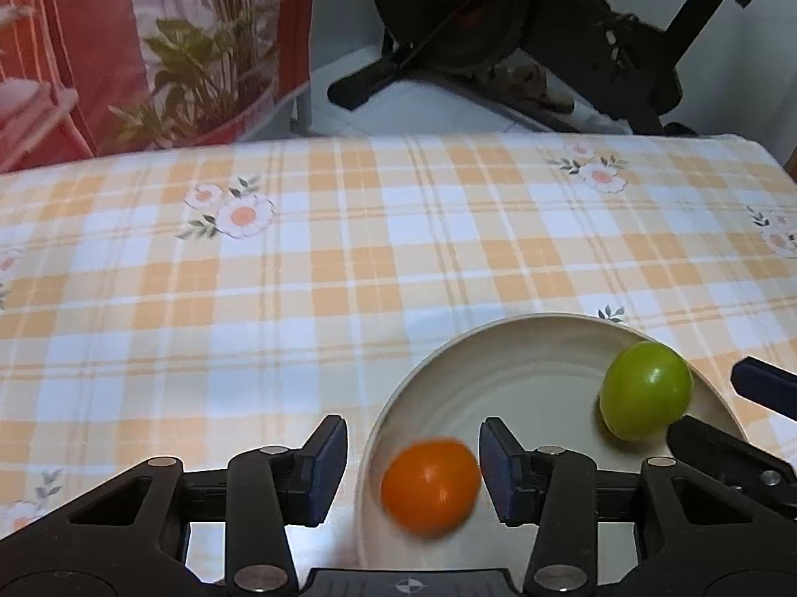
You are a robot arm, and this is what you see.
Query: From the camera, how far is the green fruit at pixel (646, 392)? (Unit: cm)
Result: 20.7
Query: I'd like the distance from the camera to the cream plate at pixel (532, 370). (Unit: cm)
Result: 24.8
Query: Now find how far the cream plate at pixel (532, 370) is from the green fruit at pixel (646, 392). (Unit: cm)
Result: 6.1
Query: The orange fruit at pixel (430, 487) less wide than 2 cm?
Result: no
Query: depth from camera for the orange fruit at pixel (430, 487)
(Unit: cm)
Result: 18.7
